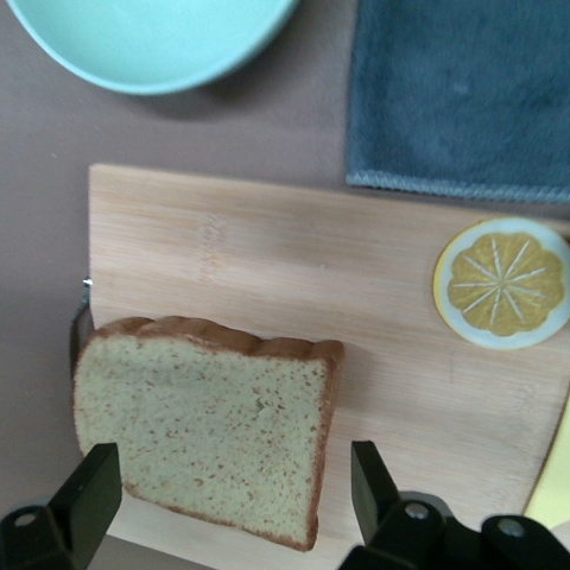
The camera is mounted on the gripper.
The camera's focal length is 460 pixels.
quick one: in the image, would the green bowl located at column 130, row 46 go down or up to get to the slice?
down

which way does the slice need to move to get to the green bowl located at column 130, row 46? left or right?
left

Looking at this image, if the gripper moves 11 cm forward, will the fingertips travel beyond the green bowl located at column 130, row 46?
yep

